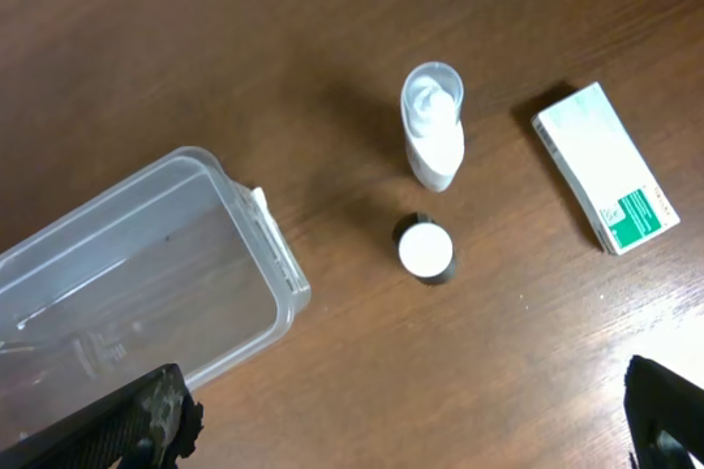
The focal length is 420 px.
Based on this wrist cam shot, is the white cap left of where the TCP is now? Return a boolean.
False
Looking down the gripper's axis, how far ahead of the tips is the white bottle (millimetres)? Roughly is fine. Reply in plain English.
The forward distance from the fingertips along the gripper's pointing direction to the white bottle is 164 mm.
What distance is the white cap from the camera at (millimetres)? Roughly is fine. Reply in plain English.
The distance from the camera to the white cap is 235 mm.
alignment move for the white bottle (millimetres)? Roughly is fine. Reply in plain English.
You point straight at the white bottle after moving 24 mm to the right and 26 mm up.
gap between jaw tips and the small white-and-green box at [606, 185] (millimetres)? Roughly is fine. Reply in plain English.
From the end effector fingertips to the small white-and-green box it is 277 mm.
